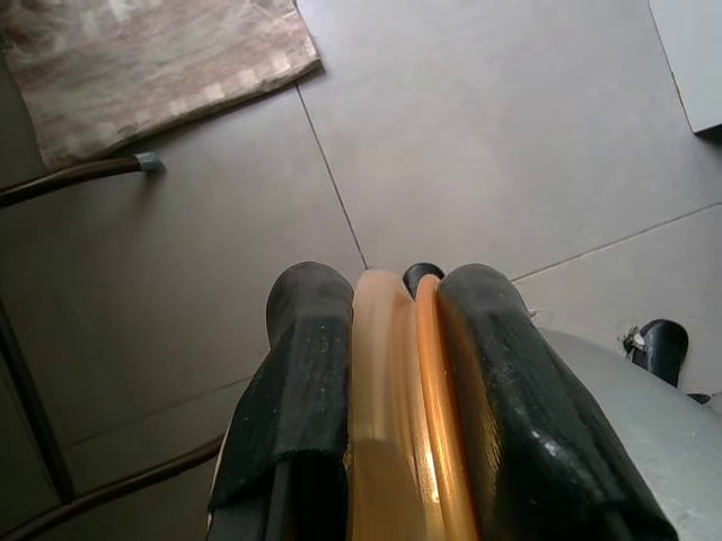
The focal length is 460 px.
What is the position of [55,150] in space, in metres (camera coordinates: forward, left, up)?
(0.652, 0.438, 0.175)

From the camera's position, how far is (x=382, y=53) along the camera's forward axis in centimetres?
64.4

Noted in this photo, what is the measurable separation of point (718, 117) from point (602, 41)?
0.182 meters

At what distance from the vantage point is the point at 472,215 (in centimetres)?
65.8

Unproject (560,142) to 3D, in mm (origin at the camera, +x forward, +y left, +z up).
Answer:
(646, -283, 185)

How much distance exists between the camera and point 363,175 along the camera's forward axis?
660 mm

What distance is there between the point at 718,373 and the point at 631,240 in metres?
0.237

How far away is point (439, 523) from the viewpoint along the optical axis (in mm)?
66

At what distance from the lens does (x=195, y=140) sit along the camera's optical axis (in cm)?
66.7

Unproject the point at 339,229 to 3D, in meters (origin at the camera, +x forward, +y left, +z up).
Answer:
(0.667, 0.033, 0.062)

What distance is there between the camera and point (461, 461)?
0.228ft

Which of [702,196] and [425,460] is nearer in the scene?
[425,460]

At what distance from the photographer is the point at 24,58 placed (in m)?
0.665

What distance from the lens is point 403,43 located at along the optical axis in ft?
2.106

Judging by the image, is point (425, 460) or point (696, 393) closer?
point (425, 460)

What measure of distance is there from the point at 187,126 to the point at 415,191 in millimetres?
345

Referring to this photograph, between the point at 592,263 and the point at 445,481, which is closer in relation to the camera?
the point at 445,481

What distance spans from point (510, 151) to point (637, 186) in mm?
191

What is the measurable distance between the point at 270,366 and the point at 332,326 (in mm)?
13

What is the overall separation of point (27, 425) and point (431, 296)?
821 millimetres

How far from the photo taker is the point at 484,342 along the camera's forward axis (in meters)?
0.069
